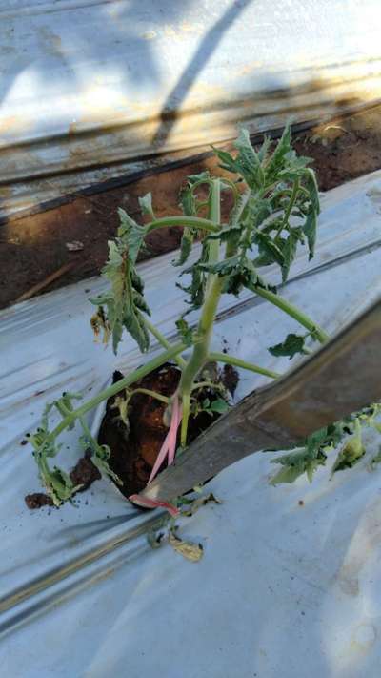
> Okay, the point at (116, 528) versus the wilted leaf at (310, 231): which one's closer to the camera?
The wilted leaf at (310, 231) is nearer the lens.
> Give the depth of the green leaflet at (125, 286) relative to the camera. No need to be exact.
Estimated at 60cm.
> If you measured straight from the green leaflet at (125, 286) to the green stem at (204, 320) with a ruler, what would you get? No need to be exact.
~7cm
